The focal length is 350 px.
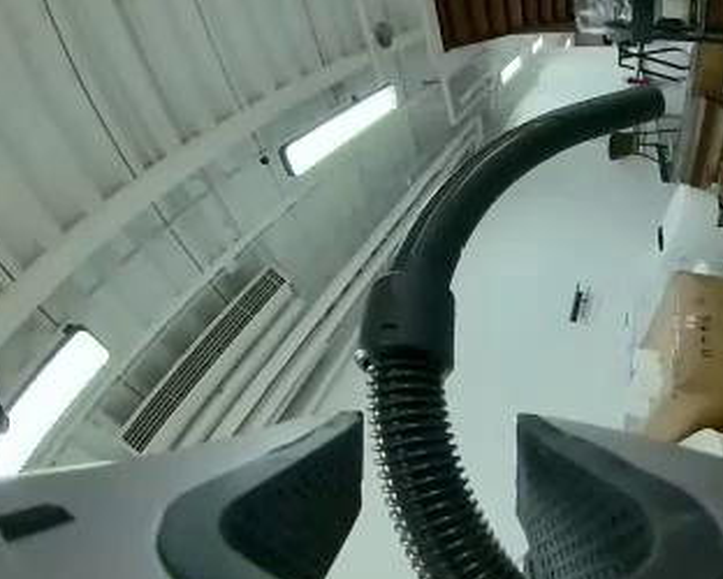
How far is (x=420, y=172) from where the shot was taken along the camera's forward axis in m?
3.250

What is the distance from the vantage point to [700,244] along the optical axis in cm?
164.6

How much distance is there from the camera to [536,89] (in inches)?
198.07

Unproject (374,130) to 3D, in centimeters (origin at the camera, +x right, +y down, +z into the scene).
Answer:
(8.0, -138.8, 289.1)

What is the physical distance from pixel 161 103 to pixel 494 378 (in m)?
2.433

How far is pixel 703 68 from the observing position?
62.58 inches

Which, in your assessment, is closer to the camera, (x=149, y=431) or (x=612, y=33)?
(x=149, y=431)

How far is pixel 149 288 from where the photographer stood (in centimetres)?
176.3

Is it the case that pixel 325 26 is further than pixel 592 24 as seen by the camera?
No

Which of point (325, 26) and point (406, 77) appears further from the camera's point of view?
point (406, 77)

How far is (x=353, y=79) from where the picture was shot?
8.271ft

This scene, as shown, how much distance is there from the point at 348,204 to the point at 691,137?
3116 millimetres

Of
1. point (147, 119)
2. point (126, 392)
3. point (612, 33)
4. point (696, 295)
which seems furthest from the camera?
point (612, 33)

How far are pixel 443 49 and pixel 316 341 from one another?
3.194 meters

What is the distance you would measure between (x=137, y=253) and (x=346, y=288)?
139.1 cm

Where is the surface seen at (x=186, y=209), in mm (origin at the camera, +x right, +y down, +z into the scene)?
(-953, -406, 1819)

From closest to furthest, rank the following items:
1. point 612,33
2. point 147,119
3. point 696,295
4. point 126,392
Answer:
point 696,295
point 147,119
point 126,392
point 612,33

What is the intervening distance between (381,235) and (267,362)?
1.251 m

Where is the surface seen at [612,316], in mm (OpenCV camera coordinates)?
(1685, 227, 2010)

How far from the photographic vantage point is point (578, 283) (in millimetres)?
2293

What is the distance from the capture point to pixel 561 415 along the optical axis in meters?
1.771

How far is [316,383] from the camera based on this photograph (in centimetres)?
248.5

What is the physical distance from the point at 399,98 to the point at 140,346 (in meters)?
2.920
